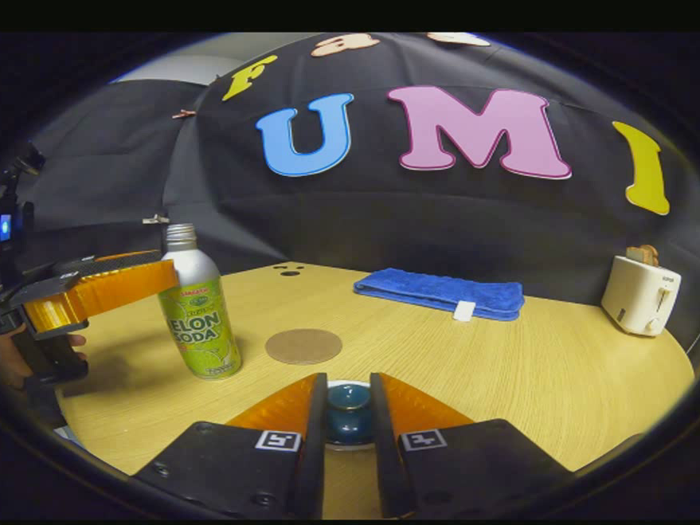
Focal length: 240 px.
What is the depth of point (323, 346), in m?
0.306
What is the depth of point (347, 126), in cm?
42.4
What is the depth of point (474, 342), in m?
0.295
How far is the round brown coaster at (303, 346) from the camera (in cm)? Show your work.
Actual span ≈ 10.1 cm
Edge pixels: (265, 346), (342, 346)
Span in the image = 342 − 265 = 77 px
Distance = focal length × actual span ÷ span in the image = 240 × 10.1 ÷ 77 = 31.5 cm
